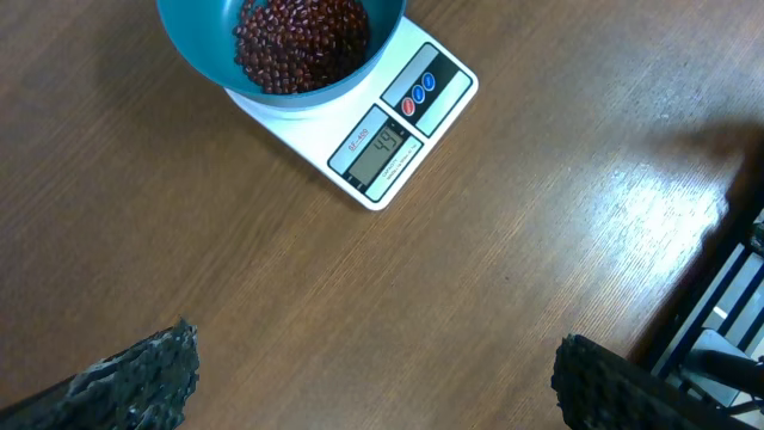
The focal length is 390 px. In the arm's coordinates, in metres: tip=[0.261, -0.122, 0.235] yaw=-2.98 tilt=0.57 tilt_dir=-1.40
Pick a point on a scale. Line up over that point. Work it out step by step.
Scale: at (394, 137)
Going straight down, the gripper lands at: (382, 287)
Error right in the image ≈ 0.009 m
Error up in the image ≈ 0.128 m
Image right, in the arm's axes = (cos(yaw), sin(yaw)) = (cos(-2.98), sin(-2.98)) = (-0.987, -0.161)
Image up, in the arm's axes = (-sin(yaw), cos(yaw)) = (0.161, -0.987)
Move = error right × image right + error up × image up = 0.009 × (-0.987, -0.161) + 0.128 × (0.161, -0.987) = (0.012, -0.128) m
Goal = tip + move = (0.261, -0.122) + (0.012, -0.128) = (0.273, -0.250) m
Length of the move = √(0.012² + (-0.128)²) = 0.129 m
Lined up before moving (within 0.02 m)? 0.129 ≥ 0.02, so no
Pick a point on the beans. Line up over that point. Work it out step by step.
Beans: at (299, 42)
Going straight down, the gripper lands at: (382, 287)
Error right in the image ≈ -0.069 m
Error up in the image ≈ 0.197 m
Image right, in the arm's axes = (cos(yaw), sin(yaw)) = (cos(-2.98), sin(-2.98)) = (-0.987, -0.161)
Image up, in the arm's axes = (-sin(yaw), cos(yaw)) = (0.161, -0.987)
Move = error right × image right + error up × image up = -0.069 × (-0.987, -0.161) + 0.197 × (0.161, -0.987) = (0.100, -0.183) m
Goal = tip + move = (0.261, -0.122) + (0.100, -0.183) = (0.361, -0.305) m
Length of the move = √(0.100² + (-0.183)²) = 0.209 m
Lined up before moving (within 0.02 m)? 0.209 ≥ 0.02, so no
